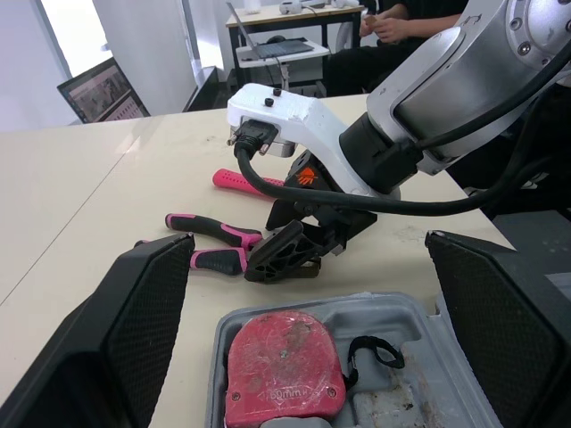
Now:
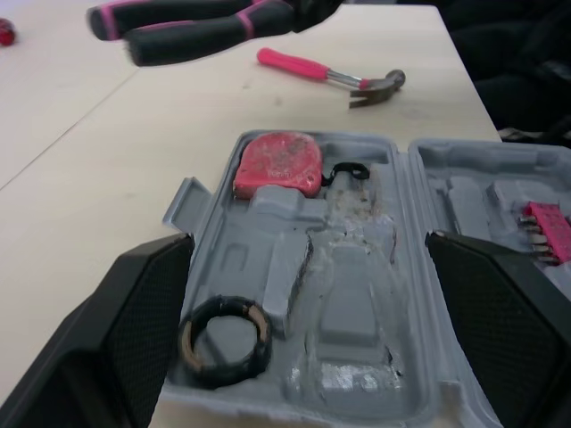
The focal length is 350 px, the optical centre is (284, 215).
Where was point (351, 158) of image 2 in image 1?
[366, 326]
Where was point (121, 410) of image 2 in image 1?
on the gripper
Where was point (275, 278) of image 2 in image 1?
out of view
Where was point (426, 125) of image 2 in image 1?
hidden
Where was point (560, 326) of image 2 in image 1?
on the gripper
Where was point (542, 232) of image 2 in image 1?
out of view
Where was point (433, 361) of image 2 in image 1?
out of view
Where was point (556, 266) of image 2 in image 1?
out of view
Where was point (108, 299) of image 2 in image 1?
on the gripper
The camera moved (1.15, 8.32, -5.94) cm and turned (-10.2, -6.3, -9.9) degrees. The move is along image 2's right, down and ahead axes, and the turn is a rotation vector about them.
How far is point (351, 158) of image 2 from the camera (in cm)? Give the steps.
In image 1: (366, 326)
Lens distortion: small
Without the rotation = (366, 326) rotated by (10.2, 6.3, 9.9) degrees = (388, 278)
Shift in y = 278 − 158 = 120 px
Pixels from centre = 278 − 215 = 63 px
Depth = (focal length × move down − pixels from centre × move ahead) ÷ shift = (350 × 8.32 − 63 × (-5.94)) ÷ 120 = (2912 − (-374.22)) ÷ 120 = 3286.22 ÷ 120 = 27.4 cm
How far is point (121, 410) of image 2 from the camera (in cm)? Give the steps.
In image 1: it moves with the camera, so can't triangulate
Depth ≈ 6.2 cm
